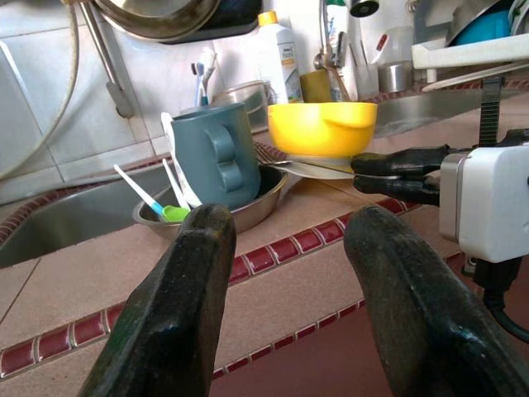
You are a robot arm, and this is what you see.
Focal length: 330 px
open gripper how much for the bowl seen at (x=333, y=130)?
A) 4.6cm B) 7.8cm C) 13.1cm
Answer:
A)
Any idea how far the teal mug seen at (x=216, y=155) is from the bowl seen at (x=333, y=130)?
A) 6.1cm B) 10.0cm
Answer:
B)
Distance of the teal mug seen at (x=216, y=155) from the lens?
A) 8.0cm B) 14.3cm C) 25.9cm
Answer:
C)
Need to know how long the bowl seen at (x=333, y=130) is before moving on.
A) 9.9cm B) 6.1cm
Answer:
A)
